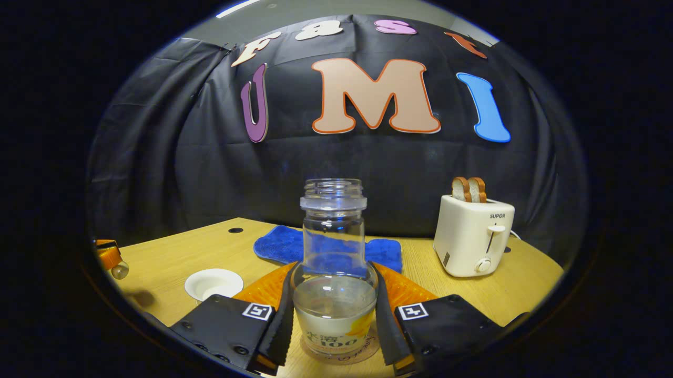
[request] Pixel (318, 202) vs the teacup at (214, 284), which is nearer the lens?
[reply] Pixel (318, 202).
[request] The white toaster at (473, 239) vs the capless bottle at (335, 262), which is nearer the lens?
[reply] The capless bottle.
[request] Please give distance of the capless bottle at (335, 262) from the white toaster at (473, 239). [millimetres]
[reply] Around 274 mm.
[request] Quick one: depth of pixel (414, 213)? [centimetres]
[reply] Around 45.5 cm.
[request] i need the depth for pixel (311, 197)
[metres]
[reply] Around 0.097 m.
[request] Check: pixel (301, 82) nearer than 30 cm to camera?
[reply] No.
